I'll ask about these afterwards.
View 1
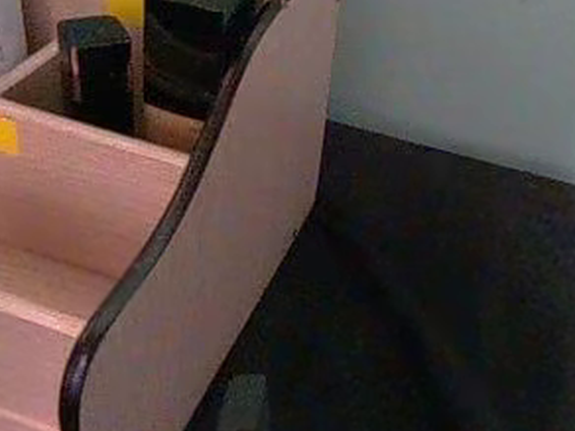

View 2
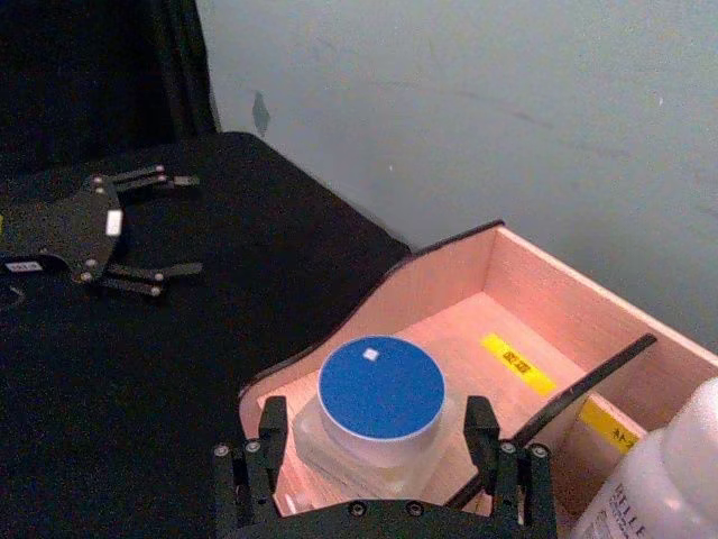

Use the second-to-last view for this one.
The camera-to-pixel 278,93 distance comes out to 27.2 centimetres.
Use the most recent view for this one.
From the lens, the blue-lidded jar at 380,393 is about 17.3 centimetres away.
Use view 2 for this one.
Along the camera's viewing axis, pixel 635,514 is 13.4 centimetres out.
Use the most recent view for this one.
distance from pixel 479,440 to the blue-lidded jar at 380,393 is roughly 4.3 centimetres
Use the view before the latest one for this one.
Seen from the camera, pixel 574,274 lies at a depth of 35.8 centimetres.
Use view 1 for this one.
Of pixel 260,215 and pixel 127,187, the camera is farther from pixel 260,215.
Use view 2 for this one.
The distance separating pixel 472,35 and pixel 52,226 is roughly 32.7 centimetres.
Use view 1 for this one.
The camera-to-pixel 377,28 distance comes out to 41.5 centimetres.
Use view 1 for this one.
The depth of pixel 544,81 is 40.2 centimetres.
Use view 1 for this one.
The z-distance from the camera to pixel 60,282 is 28.1 centimetres.
